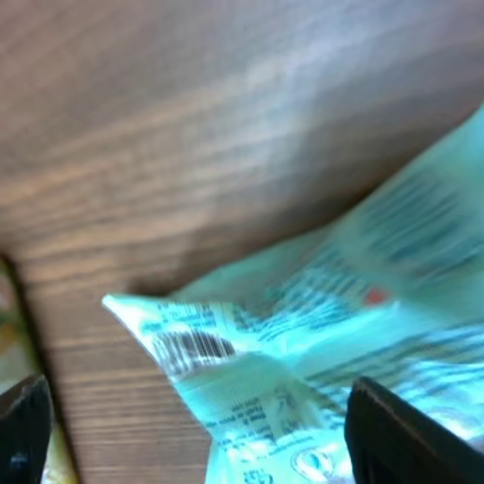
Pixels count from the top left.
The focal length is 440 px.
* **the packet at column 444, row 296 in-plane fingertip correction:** Right: 6.0 centimeters, then up: 1.5 centimeters.
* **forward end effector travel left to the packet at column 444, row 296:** 1.9 centimeters.
